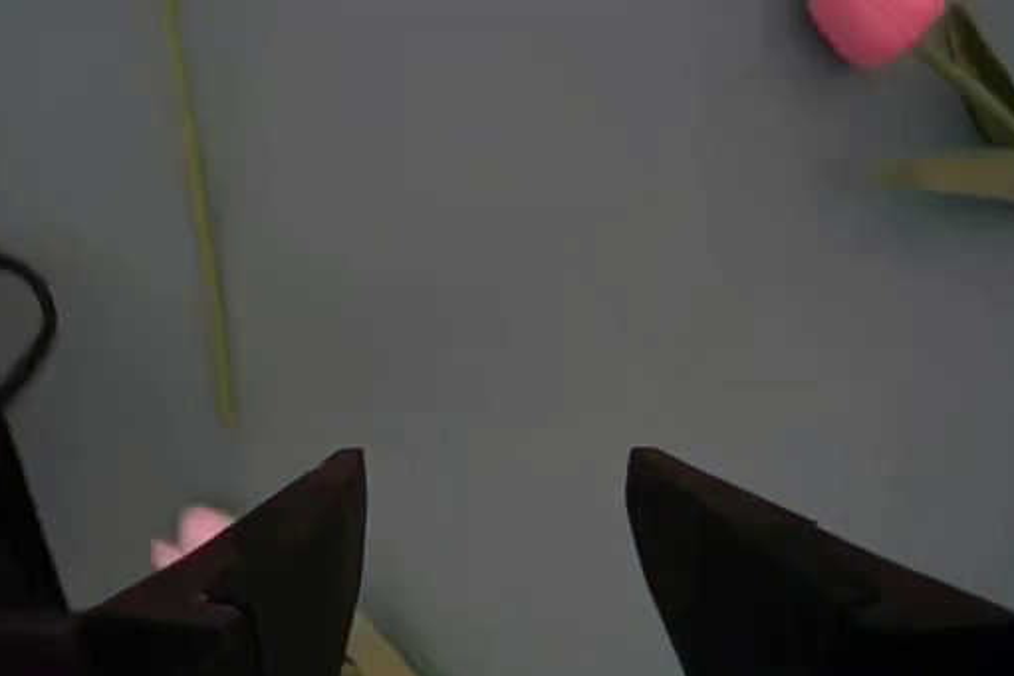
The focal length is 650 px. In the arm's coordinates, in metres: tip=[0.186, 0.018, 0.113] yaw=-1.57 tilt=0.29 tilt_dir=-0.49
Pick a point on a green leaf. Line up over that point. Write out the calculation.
Green leaf: at (977, 58)
Going straight down, the gripper lands at: (423, 384)
Offset right in the picture ≈ 0.196 m
Offset up in the picture ≈ 0.115 m
Picture right, in the arm's axes = (cos(yaw), sin(yaw)) = (cos(-1.57), sin(-1.57)) = (0.001, -1.000)
Picture up, in the arm's axes = (-sin(yaw), cos(yaw)) = (1.000, 0.001)
Move = offset right · picture right + offset up · picture up = 0.196 · (0.001, -1.000) + 0.115 · (1.000, 0.001) = (0.115, -0.196) m
Target = tip + move = (0.186, 0.018) + (0.115, -0.196) = (0.301, -0.178) m
Length of the move = √(0.115² + (-0.196)²) = 0.227 m
Lined up before the move (within 0.02 m)? 0.227 ≥ 0.02, so no
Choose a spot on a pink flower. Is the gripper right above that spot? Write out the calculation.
Pink flower: at (201, 514)
Going straight down, the gripper lands at: (423, 384)
Offset right in the picture ≈ -0.078 m
Offset up in the picture ≈ -0.045 m
Picture right, in the arm's axes = (cos(yaw), sin(yaw)) = (cos(-1.57), sin(-1.57)) = (0.001, -1.000)
Picture up, in the arm's axes = (-sin(yaw), cos(yaw)) = (1.000, 0.001)
Move = offset right · picture right + offset up · picture up = -0.078 · (0.001, -1.000) + (-0.045) · (1.000, 0.001) = (-0.045, 0.078) m
Target = tip + move = (0.186, 0.018) + (-0.045, 0.078) = (0.141, 0.096) m
Length of the move = √((-0.045)² + 0.078²) = 0.090 m
Lined up (within 0.02 m)? 0.090 ≥ 0.02, so no
